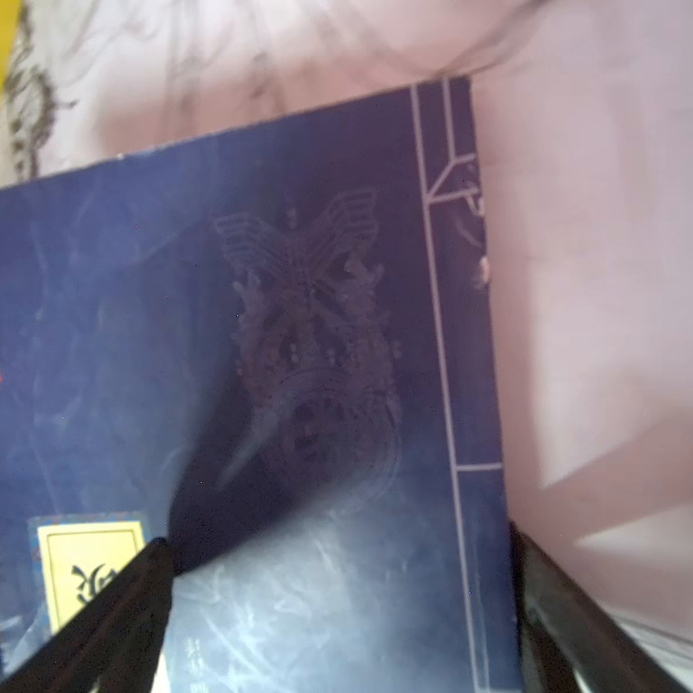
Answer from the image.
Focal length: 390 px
If the two objects switched spots, which would shift left in the camera's view, the navy book at pixel (215, 316) or the yellow label at pixel (88, 552)?
The navy book.
Suppose another picture is butted against this photo's right edge. Is the navy book at pixel (215, 316) nearer that shared border than the opposite edge?
No.
Which has less clearance from the photo's bottom edge, the navy book at pixel (215, 316) or the yellow label at pixel (88, 552)?
The yellow label.
